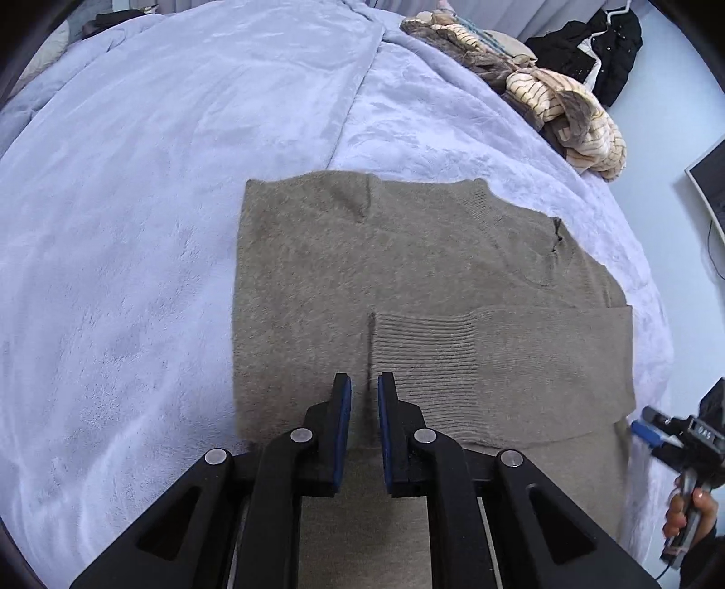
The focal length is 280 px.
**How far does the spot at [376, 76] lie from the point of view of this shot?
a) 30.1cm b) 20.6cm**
a

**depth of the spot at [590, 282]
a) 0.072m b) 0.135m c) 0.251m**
c

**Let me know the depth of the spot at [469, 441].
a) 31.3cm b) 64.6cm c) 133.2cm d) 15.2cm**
d

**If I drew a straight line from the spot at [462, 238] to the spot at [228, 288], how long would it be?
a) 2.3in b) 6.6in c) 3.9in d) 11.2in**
b

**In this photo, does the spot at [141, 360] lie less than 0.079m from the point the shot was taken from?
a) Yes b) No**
b

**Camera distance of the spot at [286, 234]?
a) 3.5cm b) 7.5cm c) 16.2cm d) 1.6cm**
c

